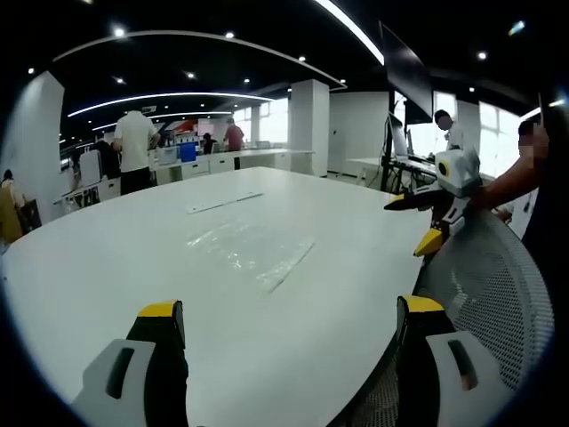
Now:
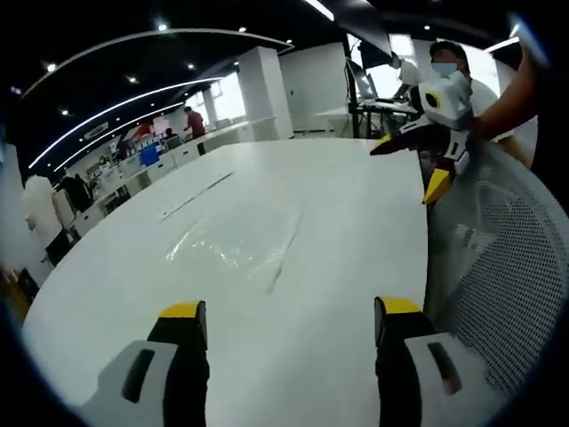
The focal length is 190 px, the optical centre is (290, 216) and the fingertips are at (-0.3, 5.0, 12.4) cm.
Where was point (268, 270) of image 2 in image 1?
[272, 279]
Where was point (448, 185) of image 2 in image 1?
[440, 243]
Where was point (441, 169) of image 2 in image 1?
[435, 229]
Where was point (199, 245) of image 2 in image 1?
[219, 244]
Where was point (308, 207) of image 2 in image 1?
[320, 240]
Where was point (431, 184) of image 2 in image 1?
[423, 241]
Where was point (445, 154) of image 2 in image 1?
[444, 217]
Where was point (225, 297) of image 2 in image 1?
[228, 293]
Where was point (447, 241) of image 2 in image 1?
[434, 295]
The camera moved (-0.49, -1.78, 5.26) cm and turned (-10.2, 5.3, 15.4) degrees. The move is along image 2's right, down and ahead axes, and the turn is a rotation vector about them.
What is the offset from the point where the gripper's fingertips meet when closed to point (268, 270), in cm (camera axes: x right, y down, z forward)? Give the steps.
Same point in image 1: (272, 279)
Lens distortion: small
Without the rotation = (272, 279) rotated by (10.2, -5.3, -15.4) degrees = (268, 249)
Parallax in y = 249 - 270 = -21 px
Pixels from centre = 249 - 216 = 33 px
Depth = (focal length × move down - pixels from centre × move ahead) / parallax = (190 × (-1.78) - 33 × 5.26) / (-21) = (-338.2 - 173.58) / (-21) = -511.78 / (-21) = 24.4 cm
Right of the camera ≈ -2.9 cm
Down from the camera ≈ 7.3 cm
Offset = (right, down, depth) - fingertips = (-2.9, 7.3, 24.4) - (-0.3, 5.0, 12.4) = (-2.6, 2.3, 12.0) cm
Between the fingers? no
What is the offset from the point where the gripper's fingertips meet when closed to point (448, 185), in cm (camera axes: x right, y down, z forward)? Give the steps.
Same point in image 1: (440, 243)
Lens distortion: too large to triangulate
Depth by eye ≈ 17.5 cm
Right of the camera ≈ 19.9 cm
Down from the camera ≈ -3.9 cm
Offset = (right, down, depth) - fingertips = (19.9, -3.9, 17.5) - (-0.3, 5.0, 12.4) = (20.2, -8.9, 5.1) cm
Between the fingers? no
